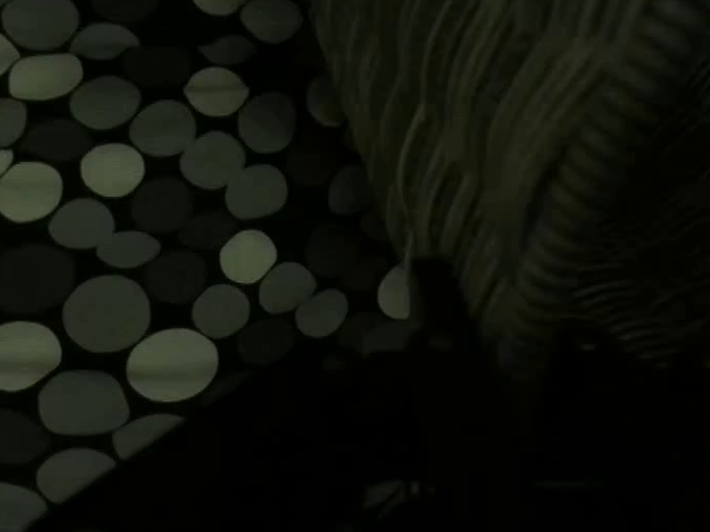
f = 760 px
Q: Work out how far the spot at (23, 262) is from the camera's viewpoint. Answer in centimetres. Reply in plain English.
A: Relative to the camera, the spot at (23, 262) sits at a depth of 35.8 centimetres.
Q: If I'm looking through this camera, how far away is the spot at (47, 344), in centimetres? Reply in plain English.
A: The range from the camera to the spot at (47, 344) is 37.9 centimetres.
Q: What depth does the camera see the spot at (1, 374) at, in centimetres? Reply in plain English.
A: Measured from the camera, the spot at (1, 374) is 37.9 centimetres away.
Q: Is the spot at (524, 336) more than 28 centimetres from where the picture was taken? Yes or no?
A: no
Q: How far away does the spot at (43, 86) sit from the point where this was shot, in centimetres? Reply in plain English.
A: The distance between the lens and the spot at (43, 86) is 32.9 centimetres.
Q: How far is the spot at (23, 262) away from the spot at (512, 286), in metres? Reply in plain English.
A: distance from the spot at (23, 262) to the spot at (512, 286) is roughly 0.292 metres
